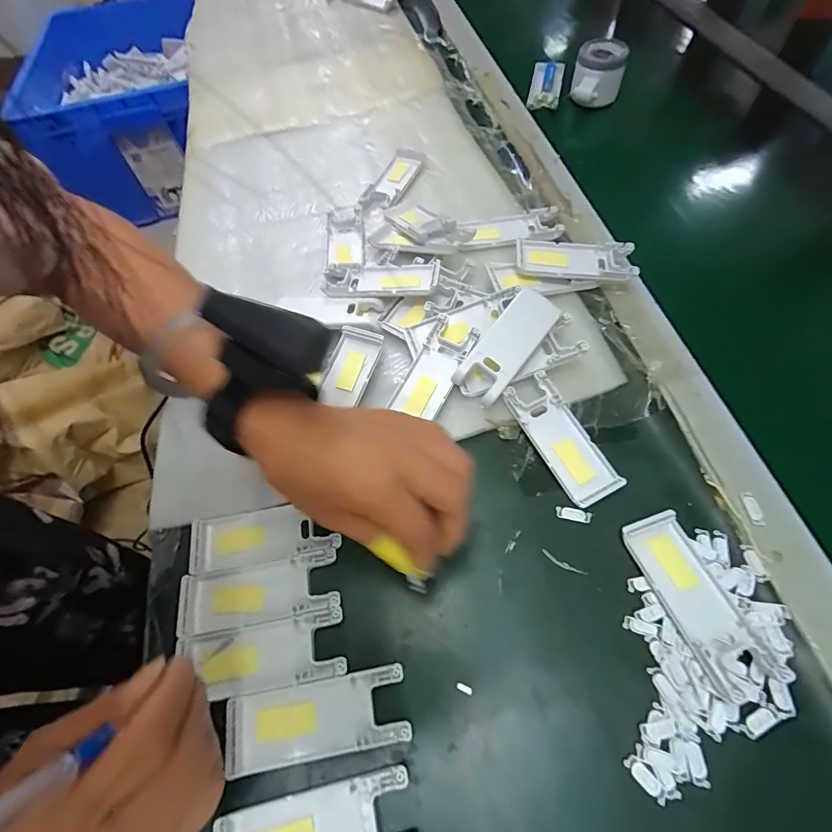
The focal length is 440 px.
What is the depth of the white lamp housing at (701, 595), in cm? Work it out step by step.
Edges: (643, 519), (759, 703)
Real span ≈ 13.5 cm
Apparent span = √((759 − 643)² + (703 − 519)²) = 218 px
Depth = focal length × real span / apparent span = 440 × 13.5 / 218 = 27.2 cm
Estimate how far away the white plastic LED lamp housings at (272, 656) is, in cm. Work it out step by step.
Edges: (176, 649), (341, 613)
Real span ≈ 10.7 cm
Apparent span = √((341 − 176)² + (649 − 613)²) = 169 px
Depth = focal length × real span / apparent span = 440 × 10.7 / 169 = 27.9 cm
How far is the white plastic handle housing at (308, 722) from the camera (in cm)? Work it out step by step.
Edges: (225, 762), (410, 723)
Real span ≈ 11.1 cm
Apparent span = √((410 − 225)² + (762 − 723)²) = 189 px
Depth = focal length × real span / apparent span = 440 × 11.1 / 189 = 25.8 cm
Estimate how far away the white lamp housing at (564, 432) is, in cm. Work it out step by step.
Edges: (511, 386), (599, 501)
Real span ≈ 11.0 cm
Apparent span = √((599 − 511)² + (501 − 386)²) = 145 px
Depth = focal length × real span / apparent span = 440 × 11.0 / 145 = 33.4 cm
